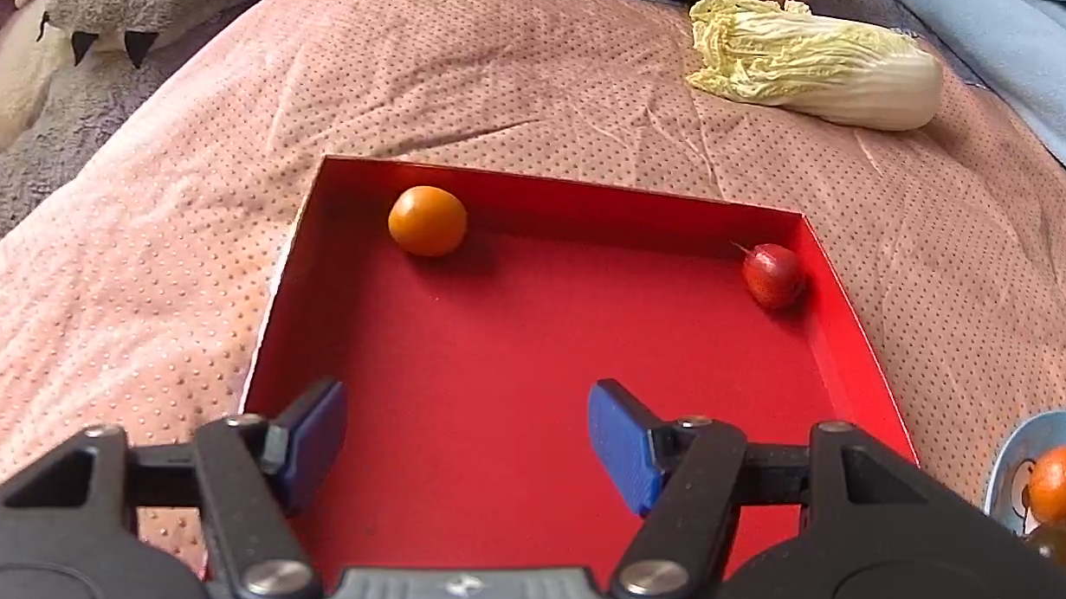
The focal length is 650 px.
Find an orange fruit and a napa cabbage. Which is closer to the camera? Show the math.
Orange fruit: pixel (426, 220), depth ≈ 26.9 cm
Napa cabbage: pixel (816, 62), depth ≈ 39.4 cm
Compare the depths: 26.9 < 39.4
Closer to the camera: orange fruit
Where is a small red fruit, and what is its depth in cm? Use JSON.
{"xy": [773, 273], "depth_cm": 27.4}
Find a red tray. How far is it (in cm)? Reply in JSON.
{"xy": [839, 344], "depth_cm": 25.2}
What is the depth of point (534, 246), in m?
0.296
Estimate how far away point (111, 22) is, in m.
0.633
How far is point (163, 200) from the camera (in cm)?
28.7
